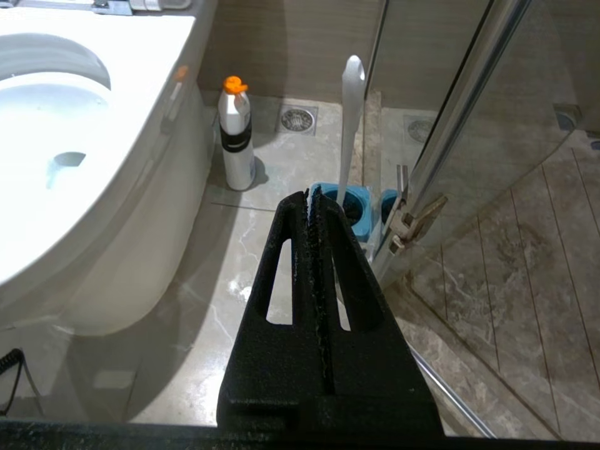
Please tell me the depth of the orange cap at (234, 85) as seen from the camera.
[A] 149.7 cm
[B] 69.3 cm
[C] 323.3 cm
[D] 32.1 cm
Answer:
B
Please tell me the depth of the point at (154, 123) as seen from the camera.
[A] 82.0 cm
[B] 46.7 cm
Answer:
B
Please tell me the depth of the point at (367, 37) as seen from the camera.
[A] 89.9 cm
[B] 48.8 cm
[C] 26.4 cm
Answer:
A
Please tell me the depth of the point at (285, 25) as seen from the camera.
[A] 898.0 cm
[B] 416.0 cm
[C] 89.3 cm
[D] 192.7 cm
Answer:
C
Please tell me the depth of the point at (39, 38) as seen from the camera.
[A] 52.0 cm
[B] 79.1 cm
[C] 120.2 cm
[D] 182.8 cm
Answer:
A
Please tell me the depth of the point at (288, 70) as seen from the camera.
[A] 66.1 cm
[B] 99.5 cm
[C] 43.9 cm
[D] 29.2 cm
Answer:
B
